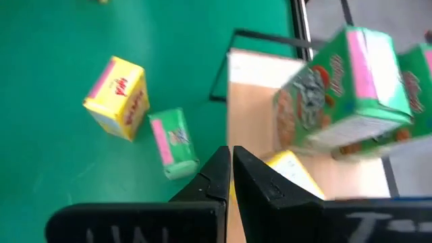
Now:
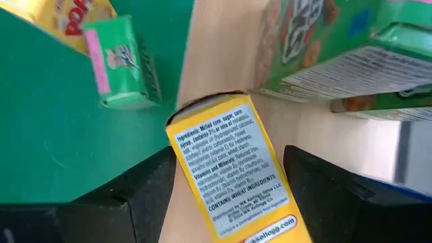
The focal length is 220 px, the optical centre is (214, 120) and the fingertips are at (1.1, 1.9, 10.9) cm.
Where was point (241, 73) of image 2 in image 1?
[268, 138]
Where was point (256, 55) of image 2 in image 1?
[276, 126]
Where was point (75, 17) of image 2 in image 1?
[132, 112]
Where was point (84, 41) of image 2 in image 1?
[132, 128]
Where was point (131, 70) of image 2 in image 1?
[185, 146]
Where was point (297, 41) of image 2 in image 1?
[313, 116]
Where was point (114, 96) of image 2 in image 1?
[175, 165]
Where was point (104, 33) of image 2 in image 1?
[166, 121]
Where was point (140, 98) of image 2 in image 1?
[194, 165]
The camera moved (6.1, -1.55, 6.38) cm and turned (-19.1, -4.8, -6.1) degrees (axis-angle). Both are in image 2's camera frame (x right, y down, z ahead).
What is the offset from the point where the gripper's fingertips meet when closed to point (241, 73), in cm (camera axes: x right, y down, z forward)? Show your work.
In image 1: (268, 138)
Lens distortion: small
Without the rotation = (268, 138) rotated by (19.1, 4.8, 6.1) degrees = (291, 70)
Disparity in x = 291 - 241 = 50 px
Pixels from centre = 291 - 214 = 77 px
Depth = (focal length * move right - pixels from centre * move ahead) / disparity = (220 * 6.1 - 77 * 6.38) / 50 = (1342 - 491.26) / 50 = 850.74 / 50 = 17.0 cm
Right of the camera = (x - centre x) * depth / focal length = (241 - 214) * 17.0 / 220 = 2.1 cm
Down from the camera = (y - centre y) * depth / focal length = (73 - 120) * 17.0 / 220 = -3.6 cm
From the fingertips = (right, down, depth) - fingertips = (2.1, -3.6, 17.0) - (1.1, 1.9, 10.9) = (1.0, -5.5, 6.1) cm
Would the fingertips close on that exact spot? no
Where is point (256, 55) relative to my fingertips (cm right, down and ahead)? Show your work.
In image 1: (276, 126)
Lens distortion: small
Without the rotation = (276, 126) rotated by (19.1, 4.8, 6.1) degrees = (303, 58)
Disparity in x = 303 - 256 = 47 px
Pixels from centre = 303 - 214 = 89 px
Depth = (focal length * move right - pixels from centre * move ahead) / disparity = (220 * 6.1 - 89 * 6.38) / 47 = (1342 - 567.82) / 47 = 774.18 / 47 = 16.5 cm
Right of the camera = (x - centre x) * depth / focal length = (256 - 214) * 16.5 / 220 = 3.1 cm
Down from the camera = (y - centre y) * depth / focal length = (55 - 120) * 16.5 / 220 = -4.9 cm
From the fingertips = (right, down, depth) - fingertips = (3.1, -4.9, 16.5) - (1.1, 1.9, 10.9) = (2.0, -6.8, 5.6) cm
Would the fingertips close on that exact spot? no
